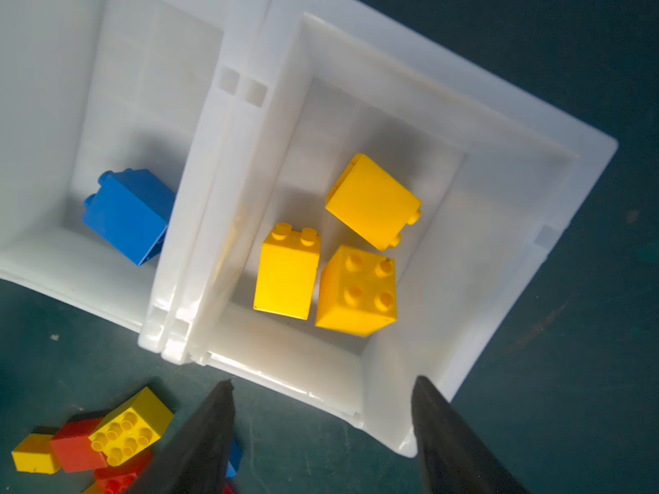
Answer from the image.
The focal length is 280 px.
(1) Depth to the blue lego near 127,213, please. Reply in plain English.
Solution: I'd say 152 millimetres.
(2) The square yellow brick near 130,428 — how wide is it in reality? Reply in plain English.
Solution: Around 35 millimetres across.
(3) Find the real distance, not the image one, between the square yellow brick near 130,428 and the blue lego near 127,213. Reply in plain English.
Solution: ~160 millimetres
